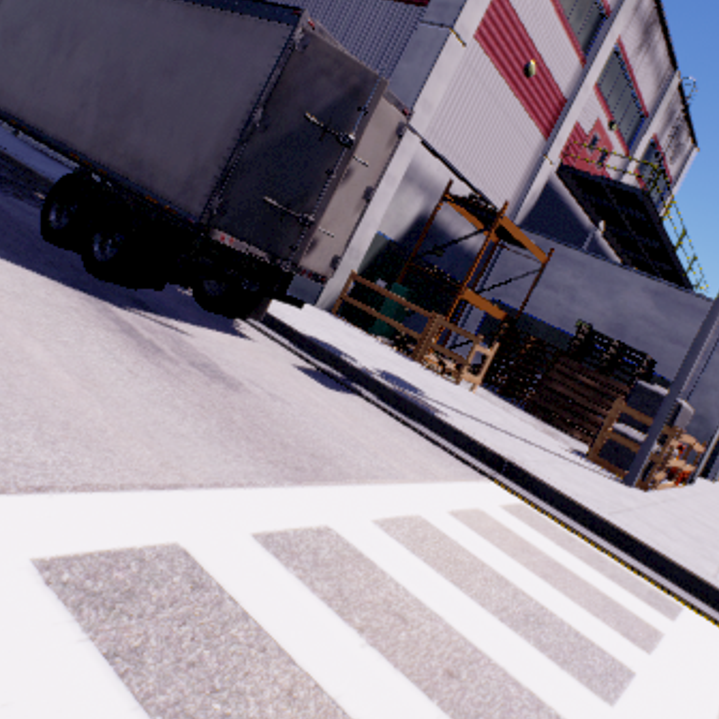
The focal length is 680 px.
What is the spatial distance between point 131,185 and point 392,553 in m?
5.99

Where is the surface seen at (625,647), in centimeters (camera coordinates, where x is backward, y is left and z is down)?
(-543, -197, 208)

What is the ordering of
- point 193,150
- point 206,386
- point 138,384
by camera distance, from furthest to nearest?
1. point 193,150
2. point 206,386
3. point 138,384

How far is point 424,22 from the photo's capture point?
15875 millimetres

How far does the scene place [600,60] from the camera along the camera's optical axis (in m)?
22.2

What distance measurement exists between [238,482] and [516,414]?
1306 cm

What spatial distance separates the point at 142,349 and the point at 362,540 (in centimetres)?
303

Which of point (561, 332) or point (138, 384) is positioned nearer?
point (138, 384)

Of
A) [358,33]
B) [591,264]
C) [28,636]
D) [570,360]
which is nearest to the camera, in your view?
[28,636]

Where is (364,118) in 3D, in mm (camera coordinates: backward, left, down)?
(-8131, -75, -2994)

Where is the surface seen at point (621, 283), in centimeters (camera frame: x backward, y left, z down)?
(-2083, -798, -242)

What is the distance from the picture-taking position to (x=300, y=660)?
3.18 metres

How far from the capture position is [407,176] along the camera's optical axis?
17.2 meters

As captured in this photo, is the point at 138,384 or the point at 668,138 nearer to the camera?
the point at 138,384

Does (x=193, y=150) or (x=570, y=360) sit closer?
(x=193, y=150)

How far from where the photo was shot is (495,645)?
433cm

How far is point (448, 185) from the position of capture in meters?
18.6

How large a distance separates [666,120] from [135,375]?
31.7 meters

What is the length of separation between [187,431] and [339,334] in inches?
327

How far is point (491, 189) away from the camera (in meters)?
20.9

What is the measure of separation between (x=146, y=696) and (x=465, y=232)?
767 inches

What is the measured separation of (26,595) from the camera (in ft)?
8.76

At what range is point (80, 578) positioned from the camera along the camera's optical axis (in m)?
2.92
